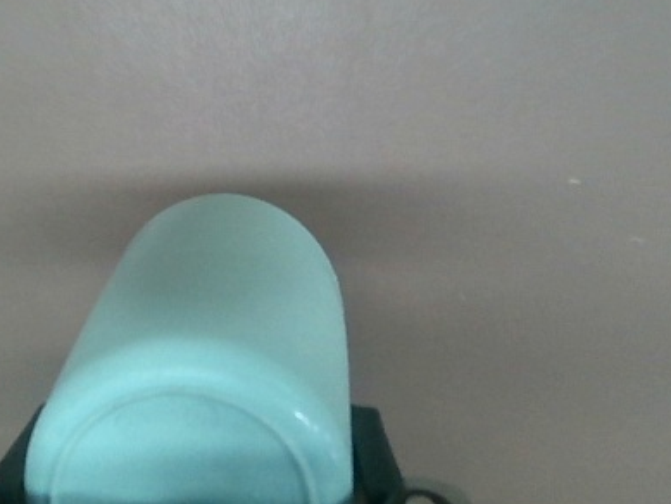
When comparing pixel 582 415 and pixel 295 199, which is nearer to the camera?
pixel 295 199

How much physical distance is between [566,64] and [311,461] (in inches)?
7.13

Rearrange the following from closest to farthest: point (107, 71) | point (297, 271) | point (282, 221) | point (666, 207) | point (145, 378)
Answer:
1. point (145, 378)
2. point (297, 271)
3. point (282, 221)
4. point (107, 71)
5. point (666, 207)

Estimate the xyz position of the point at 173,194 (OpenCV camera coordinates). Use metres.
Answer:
(-0.059, -0.021, 0.235)

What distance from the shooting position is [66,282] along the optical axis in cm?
23.9

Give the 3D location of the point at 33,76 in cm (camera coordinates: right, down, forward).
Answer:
(-10.7, -6.2, 22.2)

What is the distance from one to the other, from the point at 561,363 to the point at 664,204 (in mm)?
68

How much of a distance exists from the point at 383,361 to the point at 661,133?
12.8cm

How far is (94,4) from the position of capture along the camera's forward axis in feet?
0.72

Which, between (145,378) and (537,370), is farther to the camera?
(537,370)

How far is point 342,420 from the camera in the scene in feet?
0.40

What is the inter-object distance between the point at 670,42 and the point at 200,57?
0.16 metres

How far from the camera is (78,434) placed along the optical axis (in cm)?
10.9

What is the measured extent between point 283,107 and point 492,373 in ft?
0.41

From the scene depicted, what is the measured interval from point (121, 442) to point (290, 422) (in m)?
0.03

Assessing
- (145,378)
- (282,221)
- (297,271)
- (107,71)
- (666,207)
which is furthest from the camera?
(666,207)

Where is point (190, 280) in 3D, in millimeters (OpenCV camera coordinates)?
(-30, 6, 138)

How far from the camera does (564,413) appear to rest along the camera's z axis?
0.875ft

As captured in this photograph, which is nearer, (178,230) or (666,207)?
(178,230)

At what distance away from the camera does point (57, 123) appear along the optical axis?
22.6 centimetres

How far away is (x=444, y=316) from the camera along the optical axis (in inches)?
10.01

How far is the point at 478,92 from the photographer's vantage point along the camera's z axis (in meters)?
0.24

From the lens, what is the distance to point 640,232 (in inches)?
9.98
